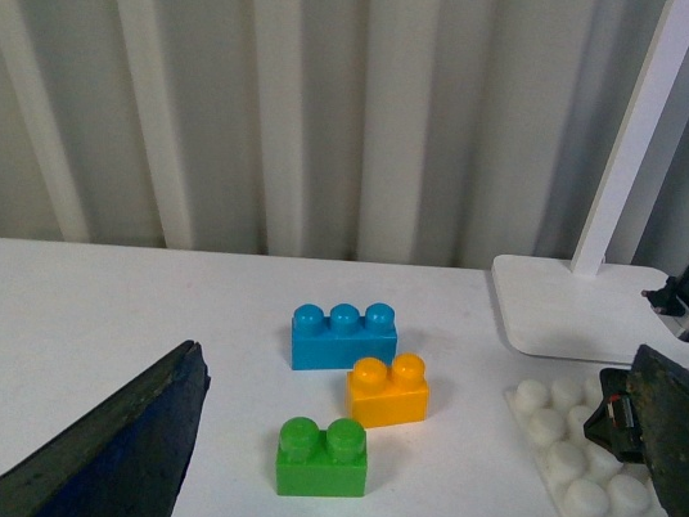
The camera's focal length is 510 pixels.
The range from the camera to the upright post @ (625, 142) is 50 cm.
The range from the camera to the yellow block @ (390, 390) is 41 cm.
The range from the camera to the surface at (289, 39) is 55 cm.
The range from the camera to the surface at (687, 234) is 65 cm.
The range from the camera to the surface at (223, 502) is 37 cm.
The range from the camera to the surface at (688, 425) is 8 cm.
